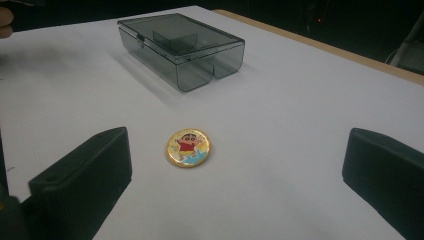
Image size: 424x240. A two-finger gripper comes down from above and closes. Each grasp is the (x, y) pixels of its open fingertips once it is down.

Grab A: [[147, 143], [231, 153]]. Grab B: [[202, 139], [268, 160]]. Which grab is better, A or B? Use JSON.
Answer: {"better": "A", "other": "finger_hits_object"}

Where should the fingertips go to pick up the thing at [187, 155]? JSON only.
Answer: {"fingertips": [[155, 152], [220, 147]]}

